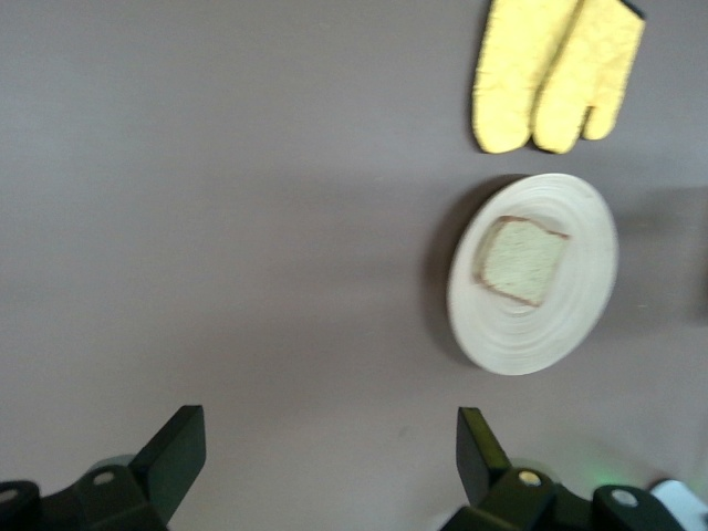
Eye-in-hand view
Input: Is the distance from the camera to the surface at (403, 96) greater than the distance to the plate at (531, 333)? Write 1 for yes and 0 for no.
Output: 0
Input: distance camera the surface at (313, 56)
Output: About 47.1 centimetres
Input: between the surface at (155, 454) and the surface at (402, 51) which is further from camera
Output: The surface at (402, 51)
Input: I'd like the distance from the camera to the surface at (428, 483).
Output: About 68.7 centimetres
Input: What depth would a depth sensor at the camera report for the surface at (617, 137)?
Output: About 66.1 centimetres
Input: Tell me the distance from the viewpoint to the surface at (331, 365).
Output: About 57.1 centimetres
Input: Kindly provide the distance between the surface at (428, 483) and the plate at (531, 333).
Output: About 29.2 centimetres
